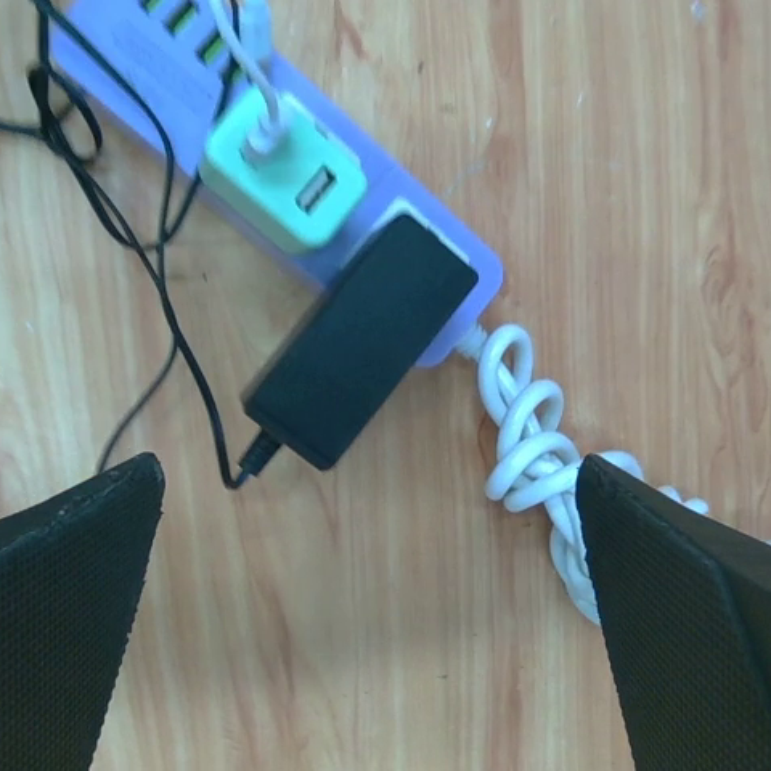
What depth does the camera see the mint-green USB charger plug at?
=> 7.0 inches.
If you measured the black adapter with a tape, what would you get along its longest side?
=> 3.6 inches.
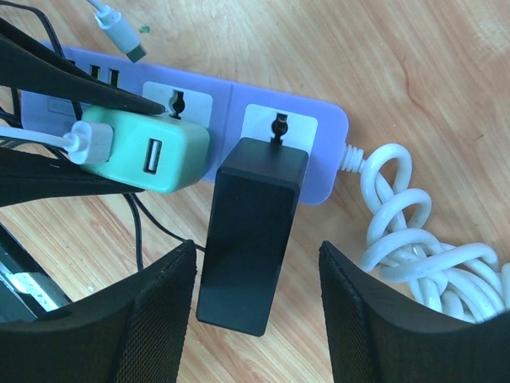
What depth does the camera see the purple power strip at?
=> 6.6 inches.
